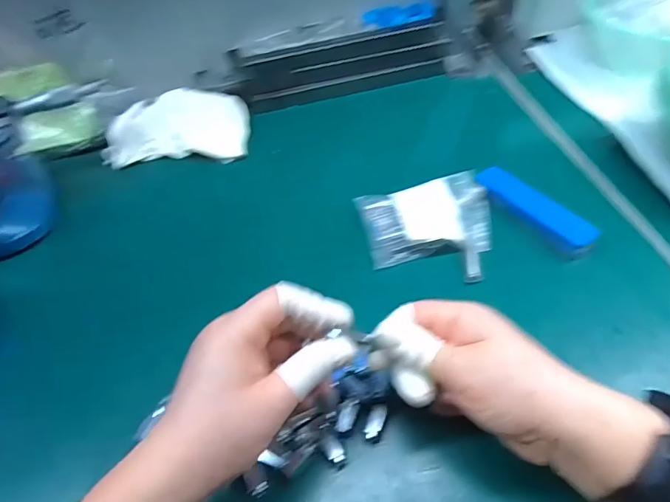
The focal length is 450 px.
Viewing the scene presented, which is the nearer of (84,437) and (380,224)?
(380,224)

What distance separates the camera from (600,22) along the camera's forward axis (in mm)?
509

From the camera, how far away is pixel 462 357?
233 millimetres

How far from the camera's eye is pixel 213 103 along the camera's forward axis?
515 mm

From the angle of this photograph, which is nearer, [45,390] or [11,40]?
[45,390]

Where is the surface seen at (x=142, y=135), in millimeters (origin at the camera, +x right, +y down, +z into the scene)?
(-217, -131, 506)

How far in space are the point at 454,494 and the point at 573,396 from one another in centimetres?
9.8

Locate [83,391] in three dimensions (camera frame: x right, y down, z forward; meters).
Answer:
(-0.261, 0.146, 0.465)

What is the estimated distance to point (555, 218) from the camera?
0.376 m

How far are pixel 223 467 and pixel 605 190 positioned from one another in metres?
0.398

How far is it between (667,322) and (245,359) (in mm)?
296

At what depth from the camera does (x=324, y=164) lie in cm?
51.9

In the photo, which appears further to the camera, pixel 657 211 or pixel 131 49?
pixel 131 49

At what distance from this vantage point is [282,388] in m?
0.228

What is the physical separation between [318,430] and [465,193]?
0.241 meters

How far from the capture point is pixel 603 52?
1.711 feet

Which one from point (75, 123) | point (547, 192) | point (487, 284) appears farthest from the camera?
point (75, 123)

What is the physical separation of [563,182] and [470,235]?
13.2 cm

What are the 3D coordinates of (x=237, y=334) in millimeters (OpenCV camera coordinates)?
(-48, 41, 220)

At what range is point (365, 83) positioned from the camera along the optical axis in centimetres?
54.6

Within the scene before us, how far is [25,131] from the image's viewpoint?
48.6 cm

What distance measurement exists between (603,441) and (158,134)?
1.618ft

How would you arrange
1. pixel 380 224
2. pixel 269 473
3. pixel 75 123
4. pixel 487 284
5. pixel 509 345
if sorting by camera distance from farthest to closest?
1. pixel 75 123
2. pixel 380 224
3. pixel 487 284
4. pixel 269 473
5. pixel 509 345
